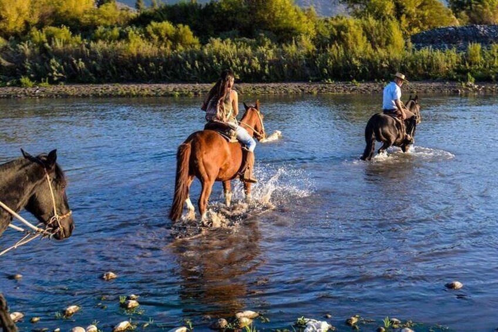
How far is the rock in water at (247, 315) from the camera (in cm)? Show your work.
Edge pixels: (235, 314), (259, 314)
Real span: about 26.5 cm
Apparent span = 259 - 235 = 24 px
Focal length: about 590 px
Depth = focal length * real span / apparent span = 590 * 26.5 / 24 = 651.5 cm
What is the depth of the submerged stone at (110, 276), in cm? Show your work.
Edge pixels: (101, 278), (116, 274)
Real span: about 20.3 cm
Apparent span = sqrt((116 - 101)^2 + (278 - 274)^2) = 16 px
Depth = focal length * real span / apparent span = 590 * 20.3 / 16 = 748.6 cm
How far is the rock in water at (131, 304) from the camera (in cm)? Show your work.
Edge pixels: (121, 304), (139, 304)
Real span: about 20.7 cm
Apparent span = 139 - 121 = 18 px
Depth = focal length * real span / apparent span = 590 * 20.7 / 18 = 678.5 cm
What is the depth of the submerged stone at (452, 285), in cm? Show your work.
Edge pixels: (444, 285), (463, 285)
Real span: about 22.6 cm
Apparent span = 463 - 444 = 19 px
Depth = focal length * real span / apparent span = 590 * 22.6 / 19 = 701.8 cm
